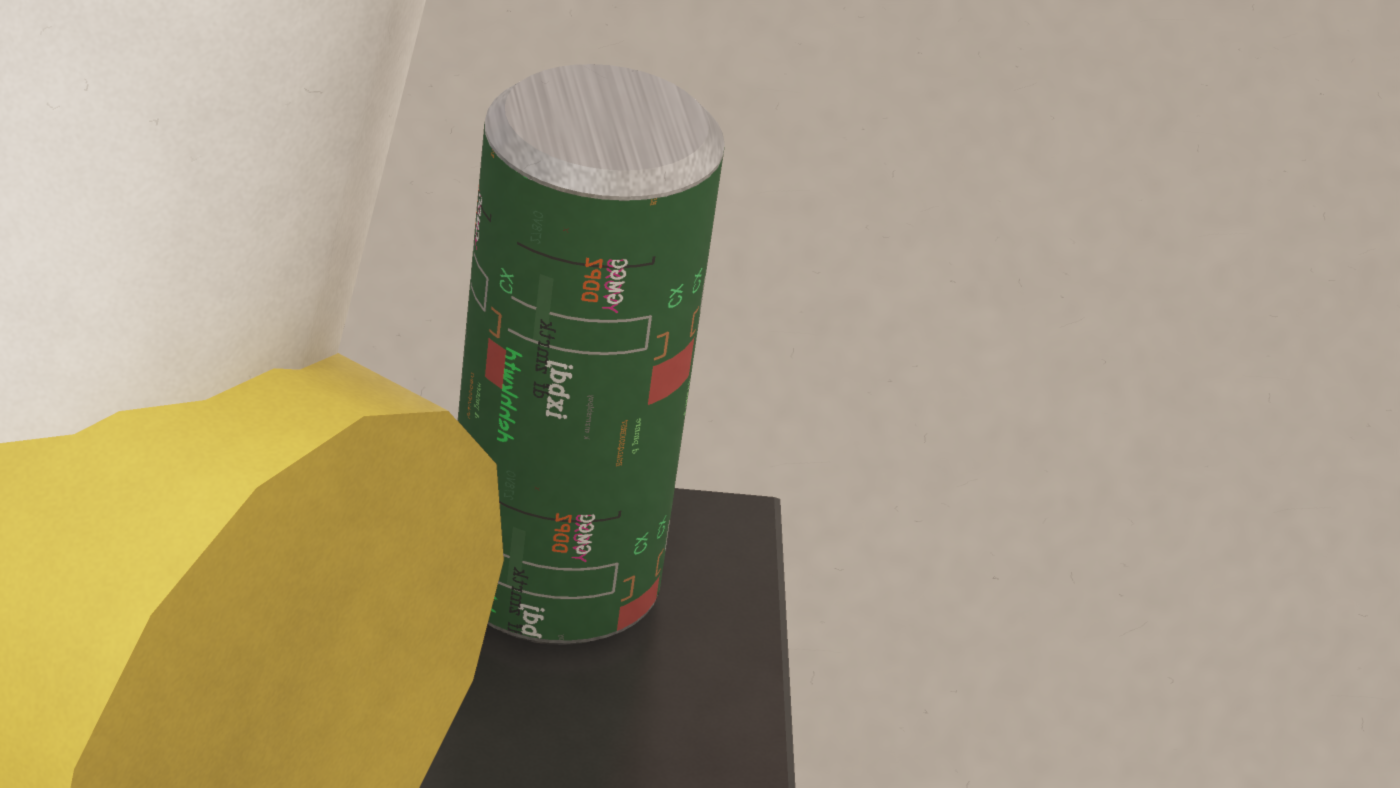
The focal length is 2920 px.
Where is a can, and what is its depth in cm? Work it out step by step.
Location: (586, 336)
Edges: (532, 641), (614, 66)
Size in the image = sqrt((614 - 532)^2 + (641 - 66)^2) = 581 px
Real size ≈ 13.9 cm
Distance = focal length * real size / size in the image = 2920 * 13.9 / 581 = 69.9 cm
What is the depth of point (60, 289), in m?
0.393
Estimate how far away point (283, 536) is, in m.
0.403
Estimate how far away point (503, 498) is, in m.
0.675
